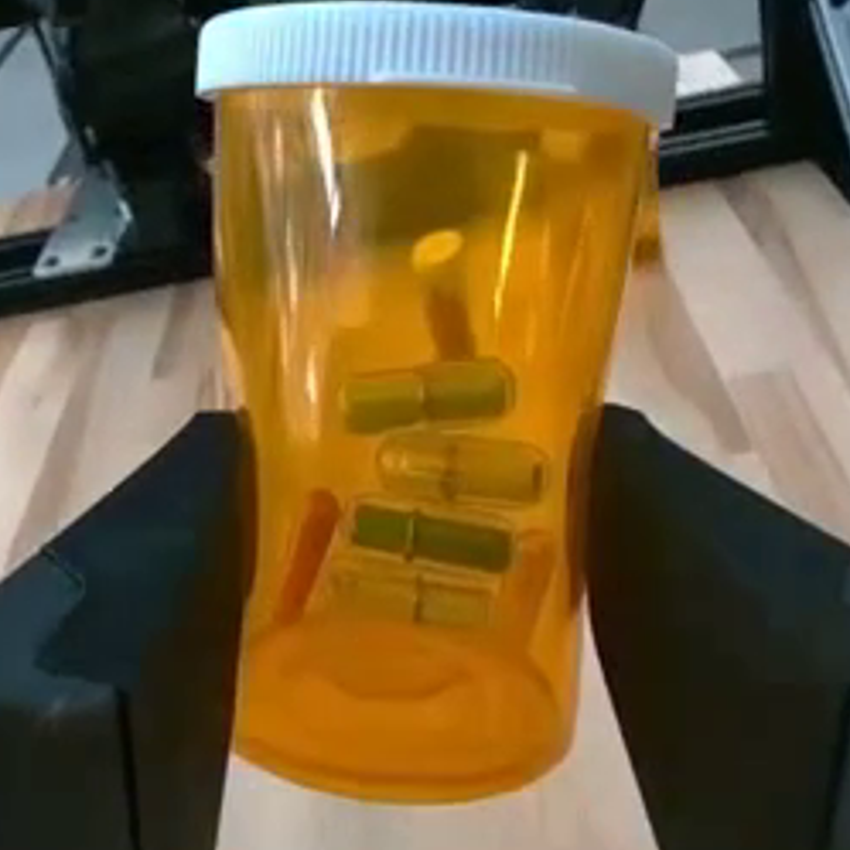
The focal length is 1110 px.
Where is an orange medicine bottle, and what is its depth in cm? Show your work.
Location: (431, 448)
Edge pixels: (436, 8), (436, 800)
Apparent size = 800 − 8 = 792 px
Physical size ≈ 6.8 cm
Distance = focal length × physical size ÷ apparent size = 1110 × 6.8 ÷ 792 = 9.5 cm
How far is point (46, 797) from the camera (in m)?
0.049
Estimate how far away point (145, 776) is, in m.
0.065
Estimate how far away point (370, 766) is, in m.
0.096
